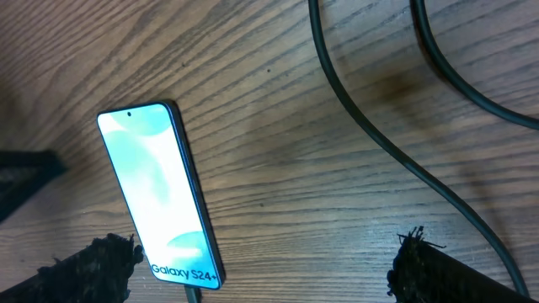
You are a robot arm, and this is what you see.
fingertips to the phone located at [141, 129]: 6 in
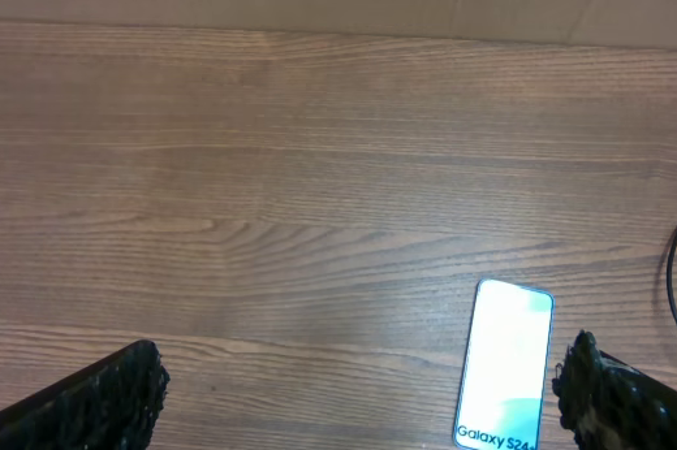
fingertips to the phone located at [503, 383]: 14 in
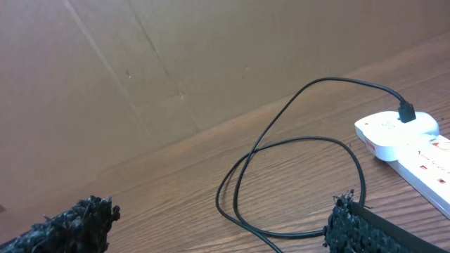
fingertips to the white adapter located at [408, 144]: 11 in
